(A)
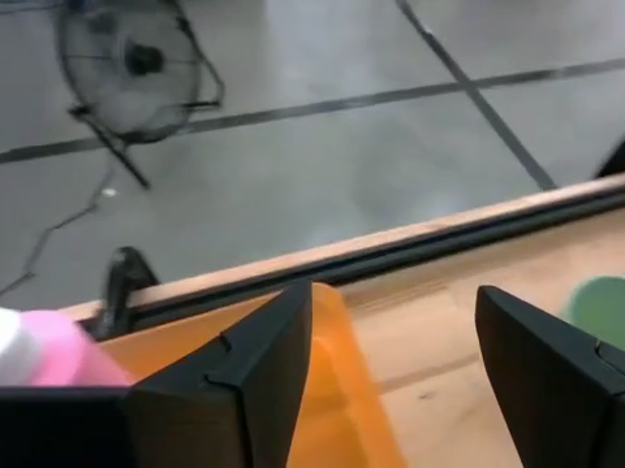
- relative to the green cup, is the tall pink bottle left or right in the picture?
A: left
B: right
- A
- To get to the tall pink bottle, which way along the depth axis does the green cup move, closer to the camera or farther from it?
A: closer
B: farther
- A
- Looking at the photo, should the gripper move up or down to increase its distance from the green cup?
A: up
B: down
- A
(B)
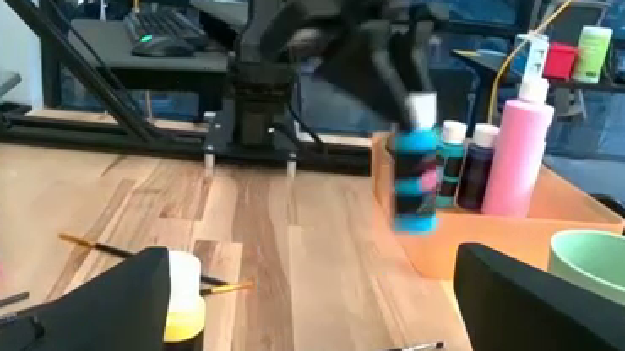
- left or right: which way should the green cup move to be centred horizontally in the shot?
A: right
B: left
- B
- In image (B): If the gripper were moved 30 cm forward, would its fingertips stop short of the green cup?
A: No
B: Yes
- A
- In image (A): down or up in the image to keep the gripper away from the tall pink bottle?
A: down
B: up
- B
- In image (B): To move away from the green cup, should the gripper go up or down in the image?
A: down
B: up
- B
